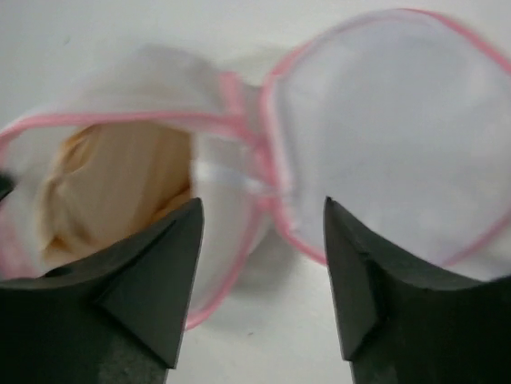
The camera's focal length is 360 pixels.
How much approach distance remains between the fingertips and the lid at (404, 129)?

8.8 centimeters

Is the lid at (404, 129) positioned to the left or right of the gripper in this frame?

Right

